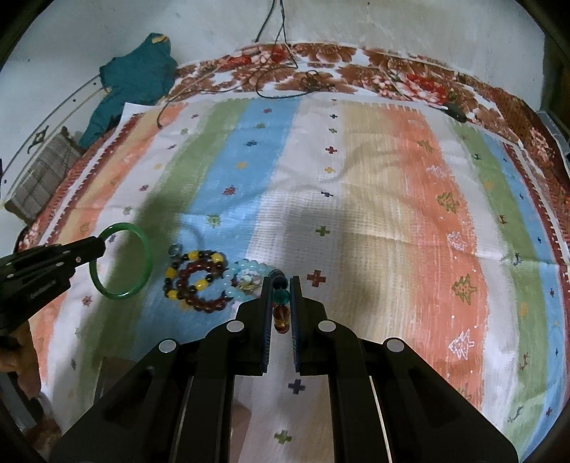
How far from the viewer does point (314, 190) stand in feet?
0.969

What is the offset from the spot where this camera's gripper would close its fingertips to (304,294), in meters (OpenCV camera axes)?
(0.019, 0.028, 0.094)

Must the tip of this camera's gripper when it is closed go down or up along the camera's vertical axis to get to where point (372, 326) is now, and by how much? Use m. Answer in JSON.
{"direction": "down", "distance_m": 0.058}

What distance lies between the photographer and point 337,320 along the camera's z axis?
20.4 centimetres

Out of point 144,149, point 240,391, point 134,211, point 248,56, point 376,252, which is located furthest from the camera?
point 248,56

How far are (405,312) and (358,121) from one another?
0.371 m

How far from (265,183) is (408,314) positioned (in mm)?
255

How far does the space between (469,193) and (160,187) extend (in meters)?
0.545

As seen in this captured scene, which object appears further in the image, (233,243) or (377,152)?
(377,152)

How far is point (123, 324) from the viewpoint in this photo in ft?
0.691

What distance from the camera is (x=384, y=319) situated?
19.7cm

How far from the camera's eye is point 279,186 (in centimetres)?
30.7

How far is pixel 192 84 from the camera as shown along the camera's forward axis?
2.017ft

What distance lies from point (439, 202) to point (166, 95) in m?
0.895

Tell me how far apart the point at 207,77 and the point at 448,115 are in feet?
2.626

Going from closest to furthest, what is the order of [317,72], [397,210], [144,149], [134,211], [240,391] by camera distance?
[240,391]
[397,210]
[134,211]
[144,149]
[317,72]

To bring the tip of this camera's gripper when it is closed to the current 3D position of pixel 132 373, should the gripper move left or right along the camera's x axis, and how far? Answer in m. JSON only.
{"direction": "left", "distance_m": 0.047}

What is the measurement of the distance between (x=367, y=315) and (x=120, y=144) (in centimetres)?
74.6

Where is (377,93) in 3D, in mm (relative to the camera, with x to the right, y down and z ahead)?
(251, -378, 468)

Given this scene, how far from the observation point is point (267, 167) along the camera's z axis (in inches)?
13.17

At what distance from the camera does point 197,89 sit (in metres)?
0.590

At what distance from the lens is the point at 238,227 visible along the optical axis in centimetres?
27.8

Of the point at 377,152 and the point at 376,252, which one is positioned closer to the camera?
the point at 376,252

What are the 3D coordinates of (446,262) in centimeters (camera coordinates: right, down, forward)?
(20.3, 3.7, 21.8)

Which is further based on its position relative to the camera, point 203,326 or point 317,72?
point 317,72

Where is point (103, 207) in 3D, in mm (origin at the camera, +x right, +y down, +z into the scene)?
(-376, -52, 339)

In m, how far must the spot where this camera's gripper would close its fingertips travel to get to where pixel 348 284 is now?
0.116
